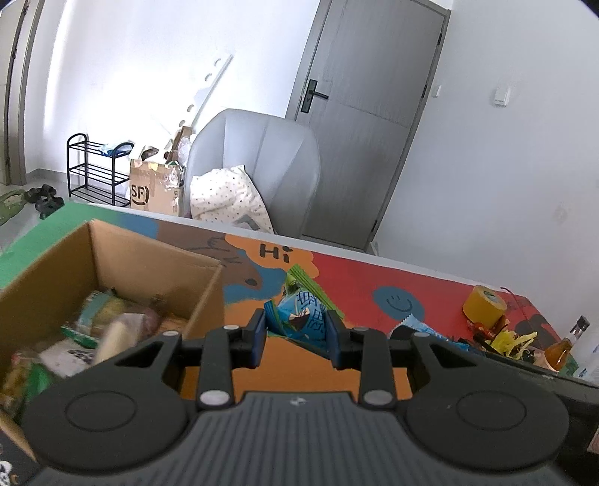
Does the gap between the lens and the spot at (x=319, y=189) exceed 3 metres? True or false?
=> false
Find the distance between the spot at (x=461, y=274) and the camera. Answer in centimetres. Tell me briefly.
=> The spot at (x=461, y=274) sits 101.0 centimetres from the camera.
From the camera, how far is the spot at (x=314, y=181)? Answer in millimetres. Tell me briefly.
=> In camera coordinates, the spot at (x=314, y=181) has a depth of 903 millimetres.
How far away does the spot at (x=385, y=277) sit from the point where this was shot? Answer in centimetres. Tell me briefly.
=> From the lens, the spot at (x=385, y=277) is about 47.7 centimetres away.
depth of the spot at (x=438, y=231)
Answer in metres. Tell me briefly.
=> The depth of the spot at (x=438, y=231) is 1.248 metres.
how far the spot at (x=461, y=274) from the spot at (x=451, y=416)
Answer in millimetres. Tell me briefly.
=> Going straight from the spot at (x=461, y=274) to the spot at (x=451, y=416) covers 1166 millimetres.
